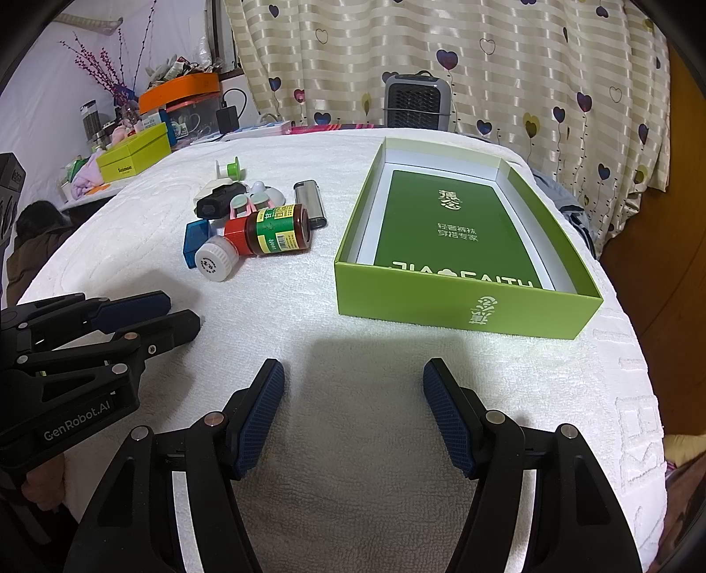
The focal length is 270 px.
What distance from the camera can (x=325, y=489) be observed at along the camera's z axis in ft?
0.28

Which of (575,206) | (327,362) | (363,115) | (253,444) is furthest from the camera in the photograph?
(363,115)

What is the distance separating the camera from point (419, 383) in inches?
4.58

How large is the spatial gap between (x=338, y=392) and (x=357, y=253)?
0.286 ft

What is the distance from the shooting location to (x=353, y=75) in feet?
1.85

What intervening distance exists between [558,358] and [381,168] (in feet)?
0.77

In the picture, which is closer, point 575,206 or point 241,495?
point 241,495

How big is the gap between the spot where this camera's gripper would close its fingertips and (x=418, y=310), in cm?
4.3

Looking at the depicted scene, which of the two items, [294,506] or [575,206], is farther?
[575,206]

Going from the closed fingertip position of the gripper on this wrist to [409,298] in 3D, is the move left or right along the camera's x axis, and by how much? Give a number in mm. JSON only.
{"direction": "right", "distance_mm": 26}

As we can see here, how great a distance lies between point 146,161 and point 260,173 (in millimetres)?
532

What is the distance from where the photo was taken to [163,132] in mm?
527

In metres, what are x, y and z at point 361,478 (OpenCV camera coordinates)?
(0.004, 0.071, 0.088)

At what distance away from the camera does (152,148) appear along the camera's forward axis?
51.4 cm

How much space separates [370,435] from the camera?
0.10 meters

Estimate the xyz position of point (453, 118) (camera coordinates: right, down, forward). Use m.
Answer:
(0.292, -0.505, 0.613)

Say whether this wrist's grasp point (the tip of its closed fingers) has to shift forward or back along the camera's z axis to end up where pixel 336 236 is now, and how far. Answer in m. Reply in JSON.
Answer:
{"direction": "forward", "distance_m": 0.068}

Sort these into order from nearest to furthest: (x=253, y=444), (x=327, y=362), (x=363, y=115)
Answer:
(x=253, y=444) < (x=327, y=362) < (x=363, y=115)

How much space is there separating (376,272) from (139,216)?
13.28 inches

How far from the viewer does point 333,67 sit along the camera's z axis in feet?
1.78

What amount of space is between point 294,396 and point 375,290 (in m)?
0.06

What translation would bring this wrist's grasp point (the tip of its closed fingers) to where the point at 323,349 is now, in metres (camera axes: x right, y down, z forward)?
(-0.015, -0.010, 0.003)

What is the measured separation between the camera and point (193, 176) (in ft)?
1.09

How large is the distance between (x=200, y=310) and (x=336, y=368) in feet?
0.31

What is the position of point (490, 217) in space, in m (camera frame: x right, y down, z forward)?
(0.126, -0.070, 0.215)

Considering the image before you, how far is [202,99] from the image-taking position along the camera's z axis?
60.7 cm

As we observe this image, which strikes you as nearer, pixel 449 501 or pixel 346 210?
pixel 449 501
